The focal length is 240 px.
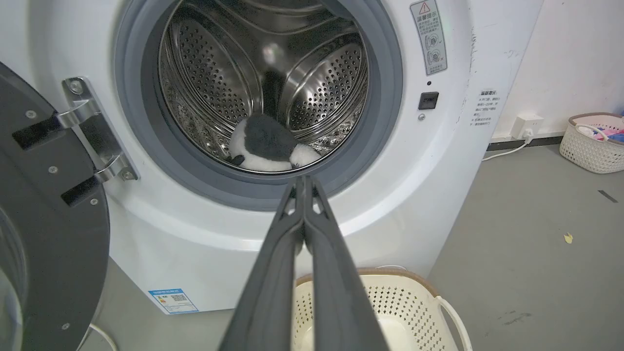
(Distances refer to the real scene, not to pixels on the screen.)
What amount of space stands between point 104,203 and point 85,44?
0.182m

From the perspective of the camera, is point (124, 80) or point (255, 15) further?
point (255, 15)

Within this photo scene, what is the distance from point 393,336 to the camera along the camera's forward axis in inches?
19.22

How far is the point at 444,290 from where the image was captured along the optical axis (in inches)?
22.34

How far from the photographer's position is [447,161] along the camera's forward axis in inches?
13.11

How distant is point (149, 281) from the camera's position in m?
0.449

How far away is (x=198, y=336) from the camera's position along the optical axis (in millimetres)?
521

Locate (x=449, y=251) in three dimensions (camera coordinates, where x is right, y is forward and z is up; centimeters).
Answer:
(39.8, 65.2, -22.7)

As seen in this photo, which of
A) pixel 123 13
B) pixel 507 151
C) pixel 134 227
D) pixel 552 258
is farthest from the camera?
pixel 507 151

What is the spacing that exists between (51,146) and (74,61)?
0.092 metres

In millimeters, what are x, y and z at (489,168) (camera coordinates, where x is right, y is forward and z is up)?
(718, 915, 4)

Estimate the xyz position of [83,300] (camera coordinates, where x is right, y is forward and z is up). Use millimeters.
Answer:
(-276, 284, -161)

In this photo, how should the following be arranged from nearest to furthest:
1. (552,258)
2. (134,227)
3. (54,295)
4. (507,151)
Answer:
1. (54,295)
2. (134,227)
3. (552,258)
4. (507,151)

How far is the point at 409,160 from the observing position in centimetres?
35.1

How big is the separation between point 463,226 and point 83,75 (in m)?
0.900

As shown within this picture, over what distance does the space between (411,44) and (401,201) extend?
0.730 feet

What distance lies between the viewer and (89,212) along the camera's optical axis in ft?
0.902

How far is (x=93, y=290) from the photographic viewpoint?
0.294 meters

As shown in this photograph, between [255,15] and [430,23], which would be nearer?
[430,23]

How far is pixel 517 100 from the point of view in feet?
2.873

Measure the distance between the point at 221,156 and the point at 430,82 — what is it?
1.194 ft

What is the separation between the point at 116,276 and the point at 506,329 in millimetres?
967
